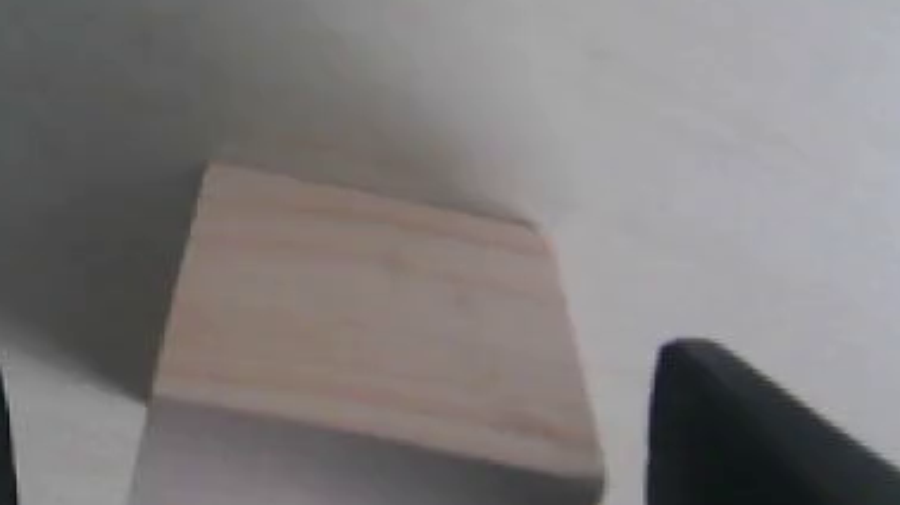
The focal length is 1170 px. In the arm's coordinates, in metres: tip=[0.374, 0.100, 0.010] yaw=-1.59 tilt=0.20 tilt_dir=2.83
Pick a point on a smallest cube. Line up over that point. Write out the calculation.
Smallest cube: at (375, 315)
Where the gripper would land: (325, 443)
Offset right in the image ≈ 0.004 m
Offset up in the image ≈ 0.014 m
Image right, in the arm's axes = (cos(yaw), sin(yaw)) = (cos(-1.59), sin(-1.59)) = (-0.019, -1.000)
Image up, in the arm's axes = (-sin(yaw), cos(yaw)) = (1.000, -0.019)
Move = offset right * image right + offset up * image up = 0.004 * (-0.019, -1.000) + 0.014 * (1.000, -0.019) = (0.014, -0.004) m
New position = tip + move = (0.374, 0.100) + (0.014, -0.004) = (0.388, 0.096) m
Distance to move = sqrt(0.014^2 + (-0.004)^2) = 0.015 m
Already lined up (within 0.02 m)? 0.015 < 0.02, so yes
